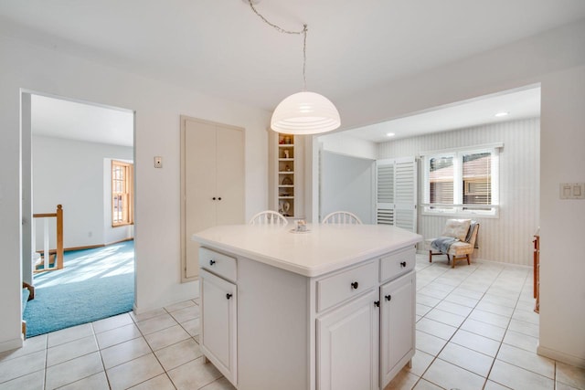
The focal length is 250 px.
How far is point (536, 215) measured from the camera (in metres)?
4.00

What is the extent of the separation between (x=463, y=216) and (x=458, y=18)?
3947mm

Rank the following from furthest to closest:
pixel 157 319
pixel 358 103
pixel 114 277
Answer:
pixel 114 277 > pixel 358 103 > pixel 157 319

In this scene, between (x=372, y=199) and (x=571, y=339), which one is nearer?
(x=571, y=339)

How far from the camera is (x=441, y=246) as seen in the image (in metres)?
4.28

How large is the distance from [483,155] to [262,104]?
399 cm

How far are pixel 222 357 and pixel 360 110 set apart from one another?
111 inches

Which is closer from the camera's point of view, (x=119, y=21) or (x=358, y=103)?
(x=119, y=21)

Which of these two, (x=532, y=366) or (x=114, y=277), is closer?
(x=532, y=366)

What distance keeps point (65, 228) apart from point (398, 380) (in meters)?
6.92

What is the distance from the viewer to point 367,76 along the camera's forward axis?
8.70 ft

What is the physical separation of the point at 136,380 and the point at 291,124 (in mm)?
2092

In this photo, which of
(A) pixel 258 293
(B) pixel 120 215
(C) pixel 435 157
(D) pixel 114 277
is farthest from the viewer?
(B) pixel 120 215

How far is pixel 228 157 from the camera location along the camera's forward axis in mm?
3330

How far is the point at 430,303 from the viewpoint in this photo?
2848 millimetres

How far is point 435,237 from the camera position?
198 inches

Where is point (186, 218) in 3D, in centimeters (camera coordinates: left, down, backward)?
(124, 28, -297)

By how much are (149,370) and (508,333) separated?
2915 mm

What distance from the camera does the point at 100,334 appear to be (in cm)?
223

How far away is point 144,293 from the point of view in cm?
268

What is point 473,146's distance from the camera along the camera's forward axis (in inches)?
179

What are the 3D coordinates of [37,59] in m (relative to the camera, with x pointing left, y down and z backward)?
(2.13, -1.13, -2.12)

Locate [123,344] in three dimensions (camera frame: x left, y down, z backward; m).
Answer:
(1.38, 1.22, -2.07)
